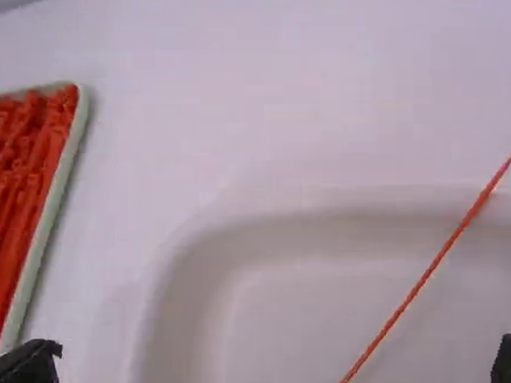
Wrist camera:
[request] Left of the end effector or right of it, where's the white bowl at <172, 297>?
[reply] left
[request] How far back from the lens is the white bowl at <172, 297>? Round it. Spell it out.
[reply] twenty-three centimetres
